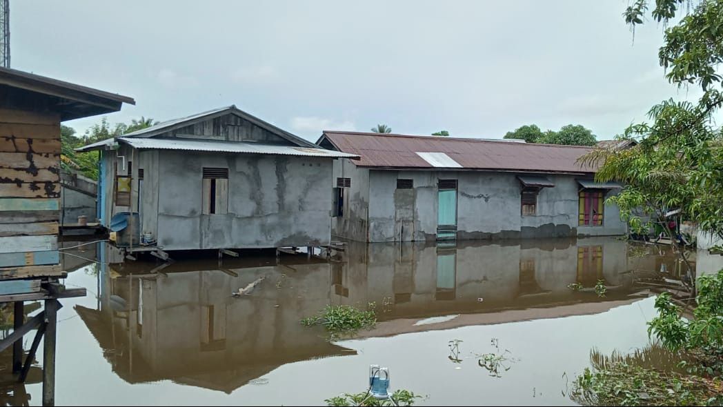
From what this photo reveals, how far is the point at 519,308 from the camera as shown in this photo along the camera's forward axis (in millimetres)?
10258

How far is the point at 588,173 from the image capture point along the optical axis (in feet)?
76.0

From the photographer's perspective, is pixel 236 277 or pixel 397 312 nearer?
pixel 397 312

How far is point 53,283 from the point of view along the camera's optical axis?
18.2ft

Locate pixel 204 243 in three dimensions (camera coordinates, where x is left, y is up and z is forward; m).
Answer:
(4.02, -1.03, 14.18)

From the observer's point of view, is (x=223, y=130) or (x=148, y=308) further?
(x=223, y=130)

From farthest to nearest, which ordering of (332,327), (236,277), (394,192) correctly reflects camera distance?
(394,192), (236,277), (332,327)

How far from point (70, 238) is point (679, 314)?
17441 mm

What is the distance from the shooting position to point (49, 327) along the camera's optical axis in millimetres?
5551

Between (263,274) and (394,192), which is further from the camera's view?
(394,192)

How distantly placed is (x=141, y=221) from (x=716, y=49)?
42.0 feet

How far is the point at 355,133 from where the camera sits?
22062 millimetres

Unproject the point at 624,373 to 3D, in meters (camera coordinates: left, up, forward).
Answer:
(-3.07, -1.99, 6.48)

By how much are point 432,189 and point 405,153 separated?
5.91 feet

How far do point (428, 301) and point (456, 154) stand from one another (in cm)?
1226

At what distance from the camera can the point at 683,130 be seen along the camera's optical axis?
7082 mm

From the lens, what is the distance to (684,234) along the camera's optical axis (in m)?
16.6

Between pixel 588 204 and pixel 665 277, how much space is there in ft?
34.5

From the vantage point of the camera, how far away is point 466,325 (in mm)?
8945

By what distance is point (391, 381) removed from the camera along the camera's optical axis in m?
6.29

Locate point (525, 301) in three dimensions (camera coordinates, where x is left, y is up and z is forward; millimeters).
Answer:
(-3204, -1909, 10836)

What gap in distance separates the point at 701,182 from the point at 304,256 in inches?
438

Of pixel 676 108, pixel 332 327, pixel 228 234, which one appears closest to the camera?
pixel 676 108
